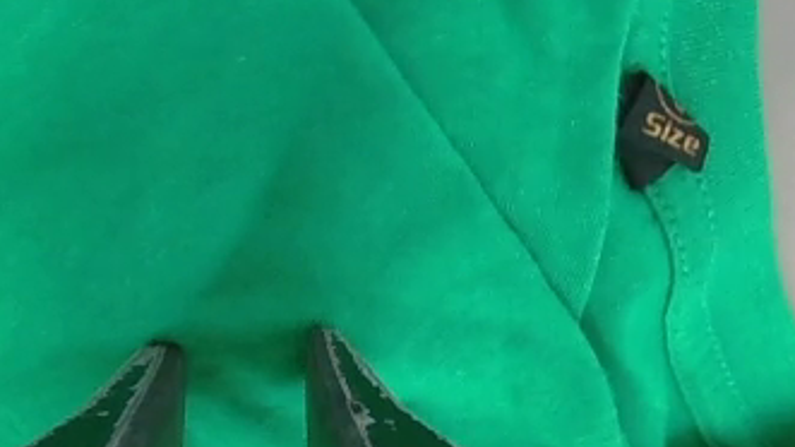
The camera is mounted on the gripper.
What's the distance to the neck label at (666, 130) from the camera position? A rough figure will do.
Around 6 inches
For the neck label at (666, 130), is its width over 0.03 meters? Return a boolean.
False
